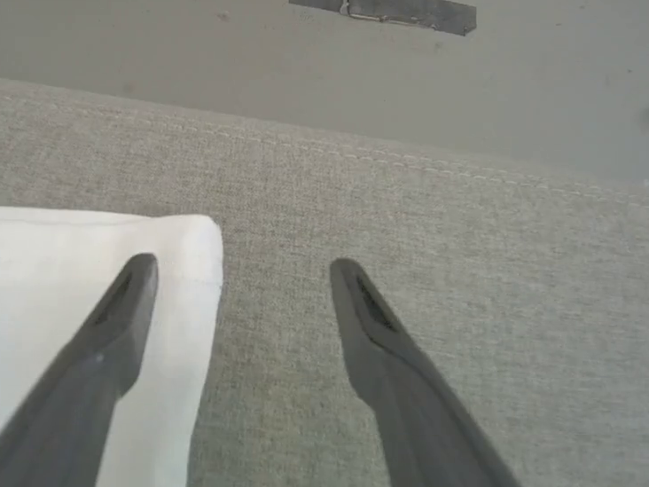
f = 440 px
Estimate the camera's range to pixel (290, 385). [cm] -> Somewhere near 12.2cm.
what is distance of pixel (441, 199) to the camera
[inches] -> That's 6.4in.
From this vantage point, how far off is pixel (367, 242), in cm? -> I'd say 14.6cm.
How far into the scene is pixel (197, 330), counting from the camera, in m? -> Looks like 0.115m.
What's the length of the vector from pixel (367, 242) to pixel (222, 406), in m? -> Estimated: 0.067m.
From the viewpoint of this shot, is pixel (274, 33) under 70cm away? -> yes
